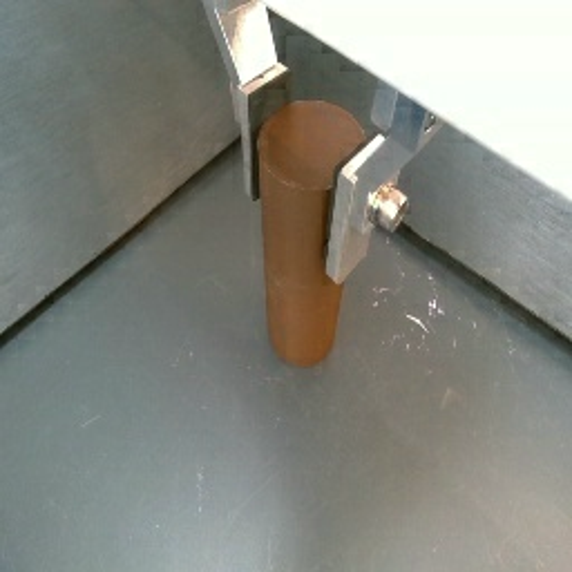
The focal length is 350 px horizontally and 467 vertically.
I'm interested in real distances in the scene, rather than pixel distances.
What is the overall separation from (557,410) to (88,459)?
0.25m

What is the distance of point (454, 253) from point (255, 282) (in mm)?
127

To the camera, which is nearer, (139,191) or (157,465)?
(157,465)

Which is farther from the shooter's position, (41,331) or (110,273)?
(110,273)

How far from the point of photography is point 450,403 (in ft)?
0.62

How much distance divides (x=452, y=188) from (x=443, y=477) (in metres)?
0.13

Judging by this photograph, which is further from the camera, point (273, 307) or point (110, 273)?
point (110, 273)

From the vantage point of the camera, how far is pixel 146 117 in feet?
0.81

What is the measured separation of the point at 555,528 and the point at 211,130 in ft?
0.91

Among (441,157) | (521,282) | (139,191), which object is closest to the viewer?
(521,282)

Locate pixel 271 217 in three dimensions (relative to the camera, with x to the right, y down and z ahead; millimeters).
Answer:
(-3, -22, 145)

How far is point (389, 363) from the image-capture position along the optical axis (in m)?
0.20

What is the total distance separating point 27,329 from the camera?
21.6cm

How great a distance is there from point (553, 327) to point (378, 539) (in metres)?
0.14

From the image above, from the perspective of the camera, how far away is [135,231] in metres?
0.25

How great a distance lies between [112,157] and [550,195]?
0.888 feet

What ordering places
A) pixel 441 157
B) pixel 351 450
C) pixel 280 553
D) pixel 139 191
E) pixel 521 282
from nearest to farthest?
1. pixel 280 553
2. pixel 351 450
3. pixel 521 282
4. pixel 441 157
5. pixel 139 191

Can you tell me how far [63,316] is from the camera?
22.1 centimetres

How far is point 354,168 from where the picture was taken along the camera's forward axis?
113 mm

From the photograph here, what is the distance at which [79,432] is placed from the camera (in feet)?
0.61

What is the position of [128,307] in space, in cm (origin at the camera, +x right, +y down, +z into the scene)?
(-9.6, 0.9, 22.3)

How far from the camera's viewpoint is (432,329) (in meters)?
0.21

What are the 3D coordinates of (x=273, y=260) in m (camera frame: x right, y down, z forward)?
(-0.003, -0.010, 0.161)
